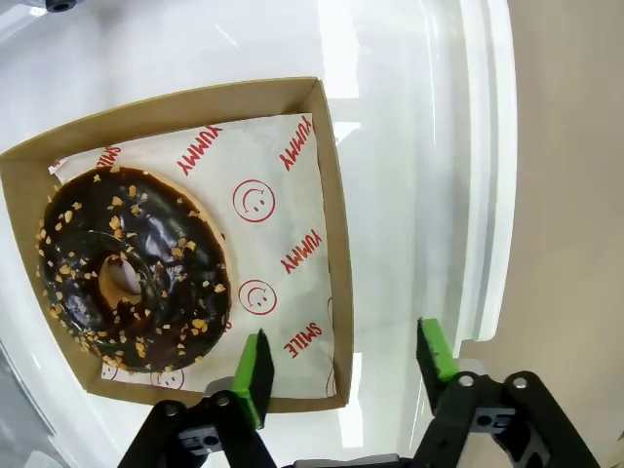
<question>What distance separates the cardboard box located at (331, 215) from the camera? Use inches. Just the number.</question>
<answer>5.2</answer>
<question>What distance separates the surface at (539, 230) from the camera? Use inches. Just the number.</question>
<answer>6.0</answer>
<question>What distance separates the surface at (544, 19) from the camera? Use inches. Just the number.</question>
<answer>4.6</answer>
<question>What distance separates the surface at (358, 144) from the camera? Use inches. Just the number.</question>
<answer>5.3</answer>
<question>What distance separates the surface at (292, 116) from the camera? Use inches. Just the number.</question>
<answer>5.0</answer>
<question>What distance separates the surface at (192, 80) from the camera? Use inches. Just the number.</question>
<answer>4.9</answer>
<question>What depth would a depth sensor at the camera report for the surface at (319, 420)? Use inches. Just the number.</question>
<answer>7.5</answer>
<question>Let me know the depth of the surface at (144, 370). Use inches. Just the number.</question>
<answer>5.4</answer>
